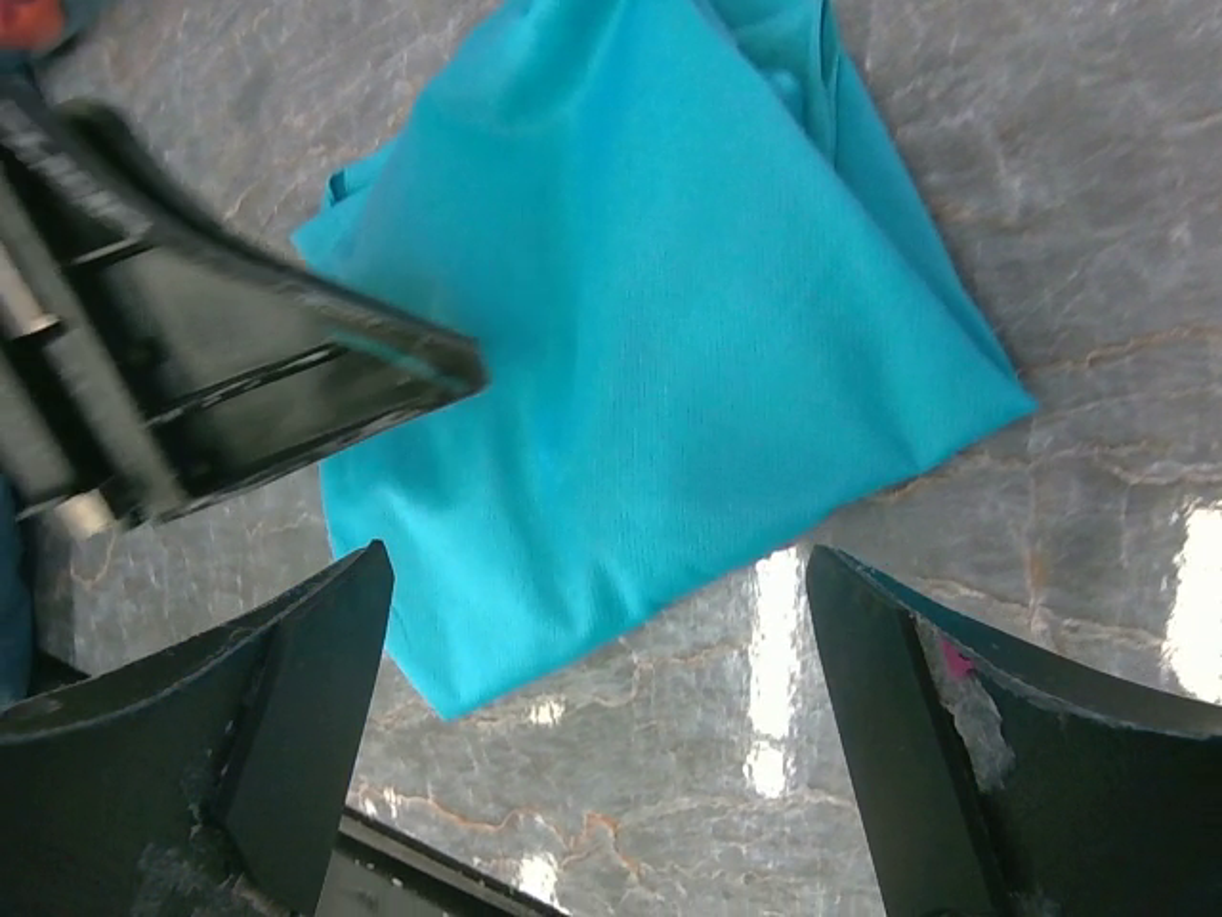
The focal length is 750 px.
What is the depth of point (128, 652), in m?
0.441
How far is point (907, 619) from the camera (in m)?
0.102
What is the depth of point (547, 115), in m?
0.227
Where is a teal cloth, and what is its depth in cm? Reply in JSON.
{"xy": [655, 199], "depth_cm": 20.0}
